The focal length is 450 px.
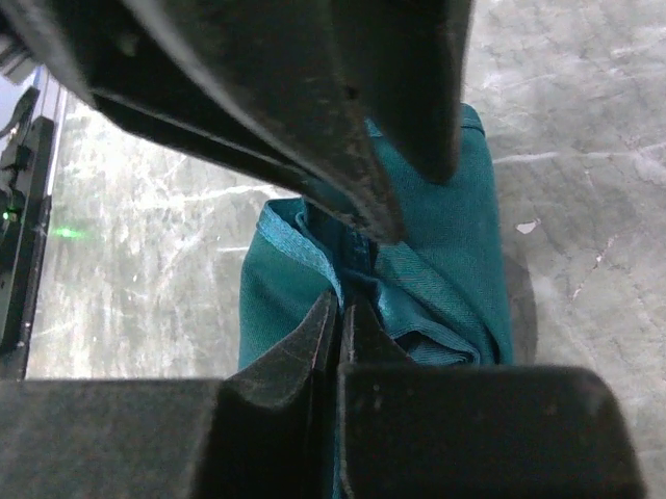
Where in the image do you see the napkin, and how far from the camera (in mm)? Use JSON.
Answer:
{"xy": [435, 261], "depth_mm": 127}

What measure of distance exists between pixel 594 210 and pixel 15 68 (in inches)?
5.48

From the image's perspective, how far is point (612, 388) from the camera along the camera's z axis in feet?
0.36

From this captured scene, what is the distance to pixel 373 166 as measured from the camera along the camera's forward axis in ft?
0.29

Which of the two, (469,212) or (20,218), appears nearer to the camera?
(469,212)

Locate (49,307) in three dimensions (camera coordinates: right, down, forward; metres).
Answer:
(-0.188, 0.038, 0.312)

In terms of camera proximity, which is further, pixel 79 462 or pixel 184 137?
pixel 184 137

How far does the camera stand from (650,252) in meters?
0.11

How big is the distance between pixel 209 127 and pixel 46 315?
0.29 meters

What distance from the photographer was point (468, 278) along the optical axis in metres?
0.12

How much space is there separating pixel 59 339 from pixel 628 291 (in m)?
0.31

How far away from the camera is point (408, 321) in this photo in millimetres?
125

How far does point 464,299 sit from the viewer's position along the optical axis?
0.12 m

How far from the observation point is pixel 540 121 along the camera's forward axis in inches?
5.48

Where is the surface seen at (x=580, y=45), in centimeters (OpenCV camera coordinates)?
(7.9, -6.5, 13.8)

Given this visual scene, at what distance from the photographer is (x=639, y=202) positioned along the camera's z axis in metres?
0.12

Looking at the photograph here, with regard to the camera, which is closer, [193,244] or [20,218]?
[193,244]

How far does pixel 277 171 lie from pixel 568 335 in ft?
0.29
